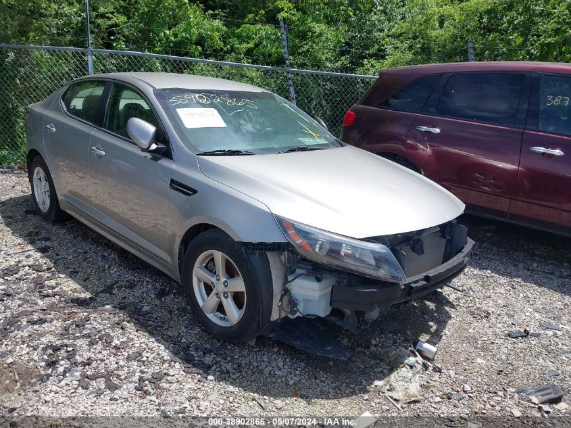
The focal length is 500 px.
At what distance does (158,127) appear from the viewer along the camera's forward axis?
370 cm

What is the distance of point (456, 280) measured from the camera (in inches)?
179

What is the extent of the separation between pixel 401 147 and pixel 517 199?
1.34m

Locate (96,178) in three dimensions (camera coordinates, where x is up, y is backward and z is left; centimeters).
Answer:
(29, -420, 158)

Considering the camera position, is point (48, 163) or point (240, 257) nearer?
point (240, 257)

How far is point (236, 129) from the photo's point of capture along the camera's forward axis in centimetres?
380

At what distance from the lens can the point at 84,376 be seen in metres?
2.90

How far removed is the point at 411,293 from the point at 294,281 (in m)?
0.71

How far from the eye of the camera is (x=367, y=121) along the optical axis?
19.4 ft

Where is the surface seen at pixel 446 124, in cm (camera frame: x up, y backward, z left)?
(94, -530, -170)

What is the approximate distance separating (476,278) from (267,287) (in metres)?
2.52

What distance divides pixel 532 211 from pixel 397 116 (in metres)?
1.77

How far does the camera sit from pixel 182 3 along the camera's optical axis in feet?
34.9

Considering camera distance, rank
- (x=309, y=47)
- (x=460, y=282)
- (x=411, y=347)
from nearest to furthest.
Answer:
(x=411, y=347), (x=460, y=282), (x=309, y=47)

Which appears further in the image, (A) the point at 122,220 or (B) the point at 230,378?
(A) the point at 122,220

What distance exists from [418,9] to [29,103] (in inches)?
349

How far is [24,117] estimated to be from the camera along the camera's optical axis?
8344 mm

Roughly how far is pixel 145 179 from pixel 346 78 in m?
6.96

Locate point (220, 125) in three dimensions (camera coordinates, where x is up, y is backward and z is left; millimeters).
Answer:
(667, -3770, 489)

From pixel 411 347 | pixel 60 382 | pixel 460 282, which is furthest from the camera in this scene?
pixel 460 282

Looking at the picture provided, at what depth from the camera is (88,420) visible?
258 cm

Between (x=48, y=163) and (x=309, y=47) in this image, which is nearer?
(x=48, y=163)

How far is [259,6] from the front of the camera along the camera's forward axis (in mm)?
13273
